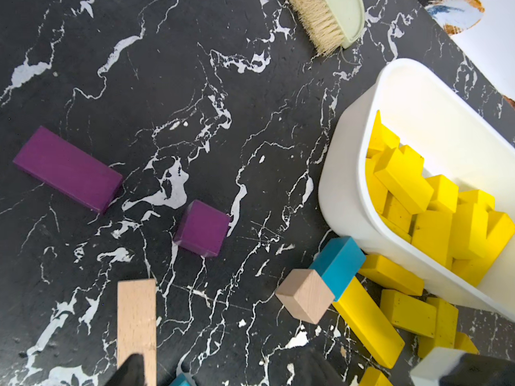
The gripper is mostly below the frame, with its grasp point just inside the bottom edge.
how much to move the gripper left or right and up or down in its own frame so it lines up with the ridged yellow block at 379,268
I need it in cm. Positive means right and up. 13.6, -5.5
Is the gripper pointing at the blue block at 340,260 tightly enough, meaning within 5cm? no
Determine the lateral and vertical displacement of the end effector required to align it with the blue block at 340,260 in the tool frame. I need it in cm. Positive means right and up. 9.7, -4.3
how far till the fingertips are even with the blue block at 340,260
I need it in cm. 12.2
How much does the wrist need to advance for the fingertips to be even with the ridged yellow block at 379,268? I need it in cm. 12.7
